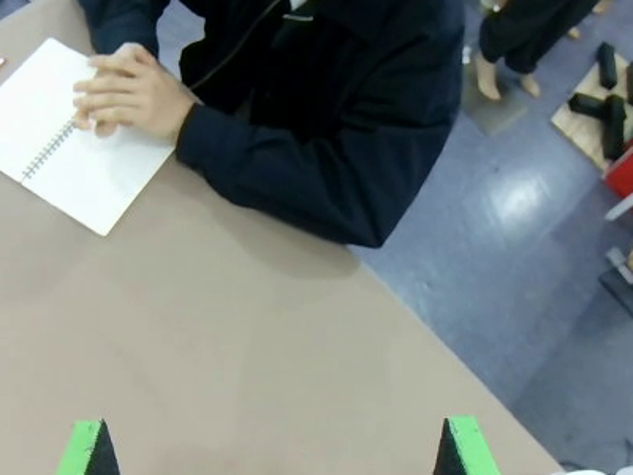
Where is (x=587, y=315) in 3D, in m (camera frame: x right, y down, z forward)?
(0.945, 0.257, 1.845)

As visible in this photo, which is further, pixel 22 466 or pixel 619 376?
pixel 619 376

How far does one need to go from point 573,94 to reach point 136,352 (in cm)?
215.0

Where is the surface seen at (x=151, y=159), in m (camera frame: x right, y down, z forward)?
(-0.211, -0.103, 0.717)

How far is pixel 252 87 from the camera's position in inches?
33.19

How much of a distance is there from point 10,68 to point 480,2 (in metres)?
2.19

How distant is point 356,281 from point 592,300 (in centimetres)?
150.3

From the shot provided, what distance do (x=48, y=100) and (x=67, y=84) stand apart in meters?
0.04

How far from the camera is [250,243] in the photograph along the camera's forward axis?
697 millimetres

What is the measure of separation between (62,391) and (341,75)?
499 millimetres

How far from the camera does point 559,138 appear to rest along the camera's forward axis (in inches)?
85.09

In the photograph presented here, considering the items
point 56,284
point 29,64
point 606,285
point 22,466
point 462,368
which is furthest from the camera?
point 606,285

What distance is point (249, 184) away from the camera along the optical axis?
0.67m

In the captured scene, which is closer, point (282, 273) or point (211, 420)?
point (211, 420)

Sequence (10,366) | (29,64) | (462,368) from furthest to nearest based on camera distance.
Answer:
(29,64) → (462,368) → (10,366)

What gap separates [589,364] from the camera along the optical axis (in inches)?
69.43

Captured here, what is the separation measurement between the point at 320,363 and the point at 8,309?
1.220 feet

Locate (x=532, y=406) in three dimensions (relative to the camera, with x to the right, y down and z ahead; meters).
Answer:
(0.675, 0.515, 1.656)

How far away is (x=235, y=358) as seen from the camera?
634 millimetres

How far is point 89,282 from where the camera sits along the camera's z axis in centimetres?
63.6

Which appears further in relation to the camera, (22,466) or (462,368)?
(462,368)

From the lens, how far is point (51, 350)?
594 mm

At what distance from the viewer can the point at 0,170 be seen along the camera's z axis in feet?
2.20
